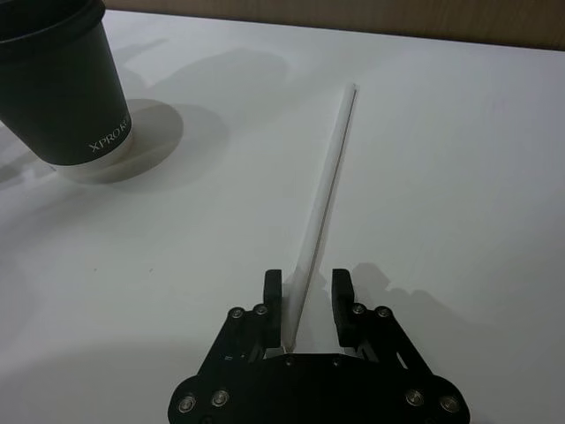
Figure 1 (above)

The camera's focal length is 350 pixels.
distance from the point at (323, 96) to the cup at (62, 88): 183 mm
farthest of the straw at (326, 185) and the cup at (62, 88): the straw
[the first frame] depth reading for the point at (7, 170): 239 mm
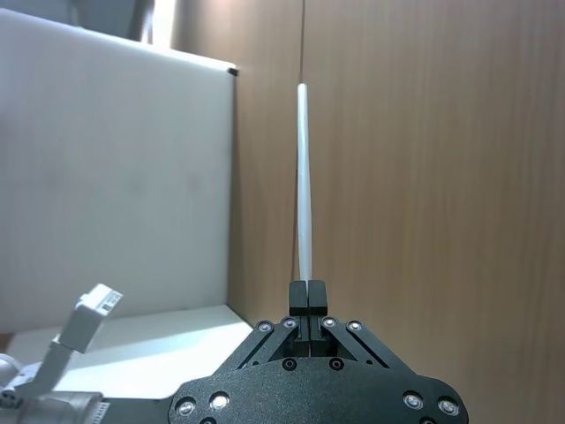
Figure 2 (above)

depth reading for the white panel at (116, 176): 826 mm
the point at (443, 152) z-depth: 395 mm
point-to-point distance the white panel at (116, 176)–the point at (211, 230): 278 mm
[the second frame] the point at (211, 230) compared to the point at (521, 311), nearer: the point at (521, 311)
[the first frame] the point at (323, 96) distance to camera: 283 mm
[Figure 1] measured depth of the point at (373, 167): 235 mm
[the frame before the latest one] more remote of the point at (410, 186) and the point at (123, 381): the point at (410, 186)
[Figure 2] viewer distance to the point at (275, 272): 753 mm
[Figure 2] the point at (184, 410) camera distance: 100 mm
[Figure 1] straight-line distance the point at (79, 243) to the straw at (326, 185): 154 mm
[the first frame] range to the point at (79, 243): 203 mm
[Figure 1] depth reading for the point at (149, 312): 178 mm
